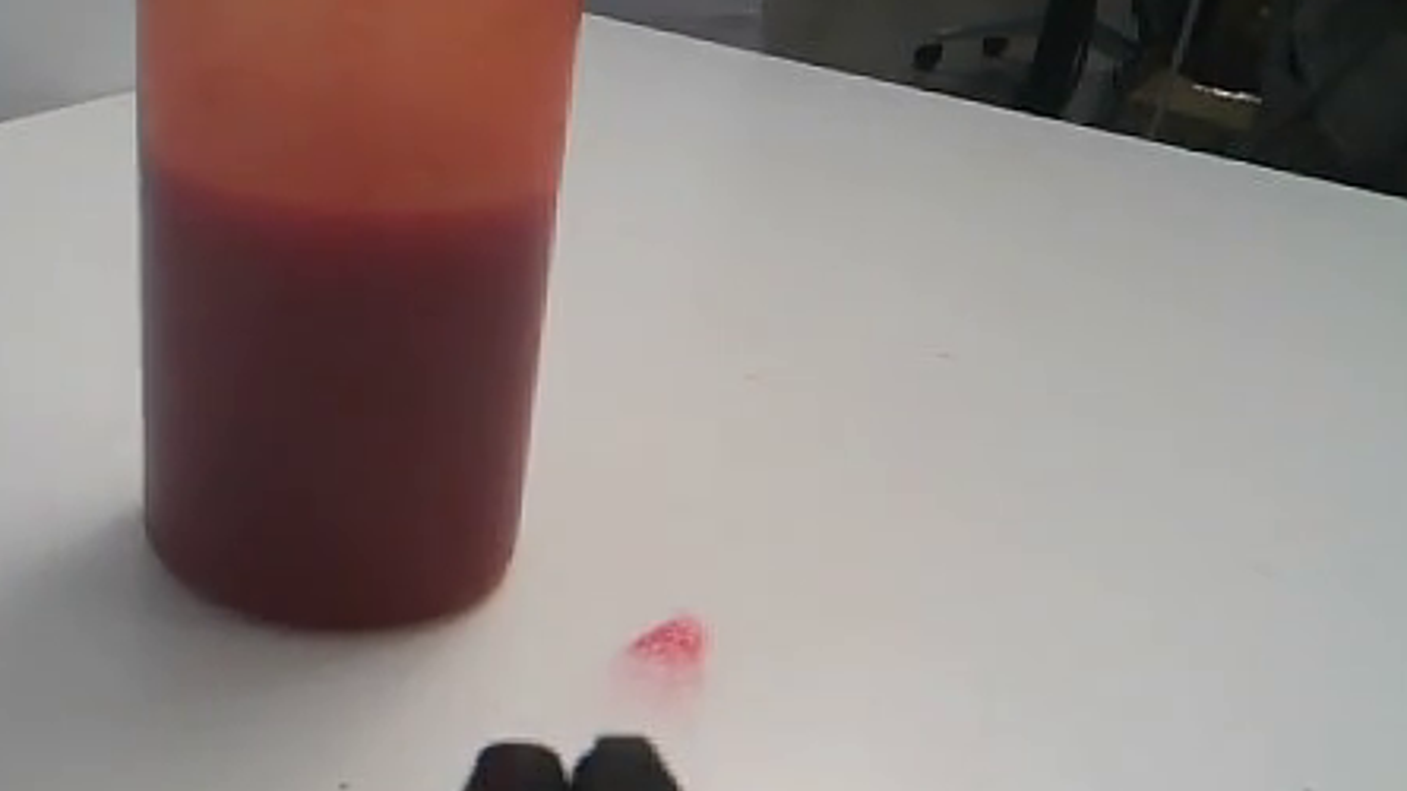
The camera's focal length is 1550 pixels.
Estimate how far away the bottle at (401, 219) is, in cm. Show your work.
Actual size ≈ 6.4 cm
Edge pixels: (143, 219), (554, 219)
Size in pixels = 554 − 143 = 411 px
Distance from the camera = focal length × actual size / size in pixels = 1550 × 6.4 / 411 = 24.1 cm
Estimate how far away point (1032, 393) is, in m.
0.399
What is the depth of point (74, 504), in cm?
29.5
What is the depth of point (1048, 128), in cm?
64.6
